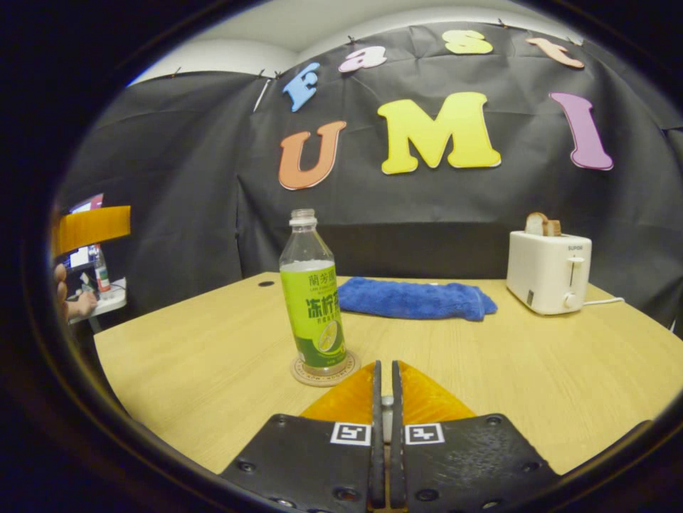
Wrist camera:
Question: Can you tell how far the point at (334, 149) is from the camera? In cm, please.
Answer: Approximately 79.2 centimeters.

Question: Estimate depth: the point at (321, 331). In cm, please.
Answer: 24.2 centimeters, roughly.

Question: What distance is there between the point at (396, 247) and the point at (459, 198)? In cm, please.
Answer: Best guess: 25.9 centimeters.

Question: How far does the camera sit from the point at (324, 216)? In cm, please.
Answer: The depth is 83.5 centimeters.

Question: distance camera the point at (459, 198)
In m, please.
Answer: About 0.575 meters.

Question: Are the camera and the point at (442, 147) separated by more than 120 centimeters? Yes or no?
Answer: No

